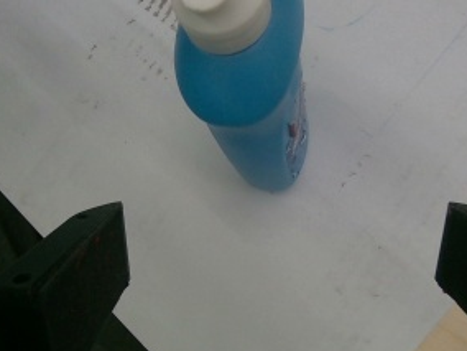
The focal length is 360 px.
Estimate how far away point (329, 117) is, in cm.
29.6
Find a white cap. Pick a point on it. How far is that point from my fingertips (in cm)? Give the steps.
Where the fingertips would meet: at (276, 218), depth: about 11.2 cm
White cap: at (226, 23), depth: about 11.5 cm
Forward = object depth - fingertip depth = 11.5 - 11.2 = 0.3 cm
Right of the fingertips: about -1.6 cm
Down from the fingertips: about -6.2 cm
Total distance = sqrt(forward^2 + right^2 + down^2) = sqrt(0.3^2 + (-1.6)^2 + (-6.2)^2) = 6.4 cm
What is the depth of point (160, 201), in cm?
31.1
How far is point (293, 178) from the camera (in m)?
0.27
